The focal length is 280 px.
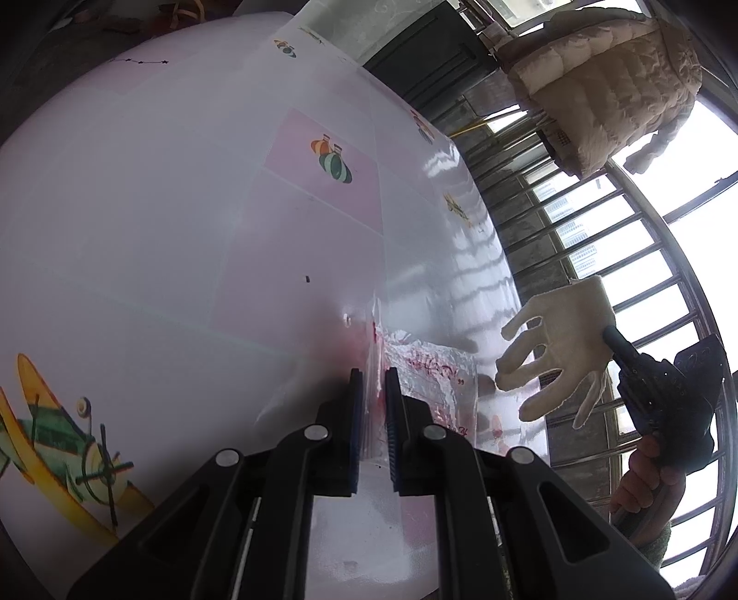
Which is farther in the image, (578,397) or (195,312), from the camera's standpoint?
(578,397)

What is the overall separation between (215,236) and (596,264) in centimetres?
114.0

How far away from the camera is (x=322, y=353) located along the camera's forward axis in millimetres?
120

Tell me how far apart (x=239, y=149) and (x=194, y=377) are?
120 mm

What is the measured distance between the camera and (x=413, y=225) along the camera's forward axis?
23.1 cm

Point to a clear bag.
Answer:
[429, 369]

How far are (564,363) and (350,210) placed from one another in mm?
209

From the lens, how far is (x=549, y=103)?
1.793 feet

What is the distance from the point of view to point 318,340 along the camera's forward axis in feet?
0.396

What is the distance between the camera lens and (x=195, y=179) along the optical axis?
100 mm

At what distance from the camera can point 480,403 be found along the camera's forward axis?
0.657ft

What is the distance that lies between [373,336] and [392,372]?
3.5 cm

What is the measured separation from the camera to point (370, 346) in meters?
0.141

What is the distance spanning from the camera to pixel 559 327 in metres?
0.205

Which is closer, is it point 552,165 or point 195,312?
point 195,312

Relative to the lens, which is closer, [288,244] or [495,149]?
[288,244]

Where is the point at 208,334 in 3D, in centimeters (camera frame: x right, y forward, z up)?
(-5.5, 8.7, -0.8)

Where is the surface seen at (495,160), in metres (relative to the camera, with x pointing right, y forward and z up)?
(0.734, 1.351, 0.875)
